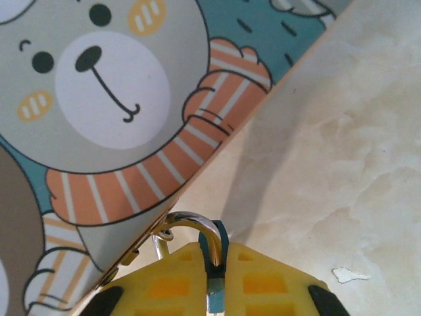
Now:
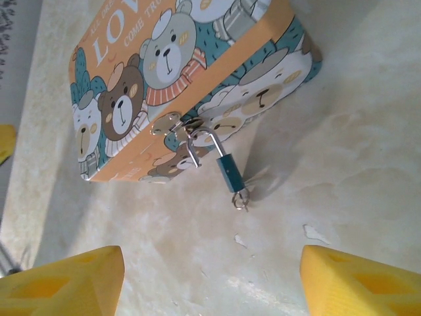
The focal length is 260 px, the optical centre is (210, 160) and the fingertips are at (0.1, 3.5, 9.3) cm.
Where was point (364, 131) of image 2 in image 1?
[359, 134]
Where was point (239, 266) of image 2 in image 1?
out of view
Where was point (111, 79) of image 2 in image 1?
out of view
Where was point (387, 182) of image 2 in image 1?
[402, 184]
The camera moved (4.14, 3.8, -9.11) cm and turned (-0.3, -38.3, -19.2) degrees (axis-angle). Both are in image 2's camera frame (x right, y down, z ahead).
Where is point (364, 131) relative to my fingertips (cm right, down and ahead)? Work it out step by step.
Same point in image 1: (359, 134)
Lens distortion: small
Without the rotation = (359, 134) rotated by (0.3, 38.3, 19.2) degrees = (854, 271)
Shift in x = 854 - 364 = 490 px
Pixels from centre = 854 - 210 = 644 px
Depth = (focal length * move right - pixels from centre * move ahead) / shift = (260 * 4.14 - 644 * (-9.11)) / 490 = (1076.4 - (-5866.84)) / 490 = 6943.24 / 490 = 14.2 cm
Right of the camera = (x - centre x) * depth / focal length = (364 - 210) * 14.2 / 260 = 8.4 cm
Down from the camera = (y - centre y) * depth / focal length = (131 - 160) * 14.2 / 260 = -1.6 cm
From the fingertips = (right, down, depth) - fingertips = (8.4, -1.6, 14.2) - (0.1, 3.5, 9.3) = (8.3, -5.1, 4.9) cm
If I closed now, would that point be between the fingertips? no
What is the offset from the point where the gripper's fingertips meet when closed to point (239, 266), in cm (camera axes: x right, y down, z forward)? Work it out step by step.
Same point in image 1: out of view, so can't triangulate
Depth by eye ≈ 18.0 cm
Right of the camera = (x - centre x) * depth / focal length = (239 - 210) * 18.0 / 260 = 2.0 cm
Down from the camera = (y - centre y) * depth / focal length = (266 - 160) * 18.0 / 260 = 7.3 cm
From the fingertips = (right, down, depth) - fingertips = (2.0, 7.3, 18.0) - (0.1, 3.5, 9.3) = (1.9, 3.8, 8.7) cm
If I closed now, would that point be between the fingertips? no
